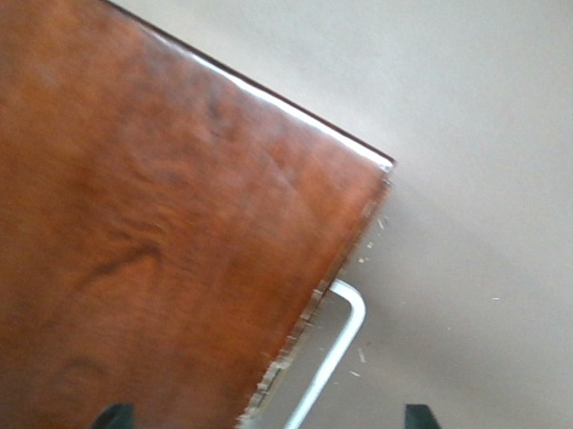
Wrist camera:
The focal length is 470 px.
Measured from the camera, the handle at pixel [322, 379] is 0.50 m away.
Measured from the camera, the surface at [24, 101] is 0.29 m away.
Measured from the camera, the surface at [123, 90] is 0.28 m away.
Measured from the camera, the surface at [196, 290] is 0.29 m away.
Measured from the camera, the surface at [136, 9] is 0.48 m away.
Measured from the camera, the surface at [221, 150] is 0.27 m away.
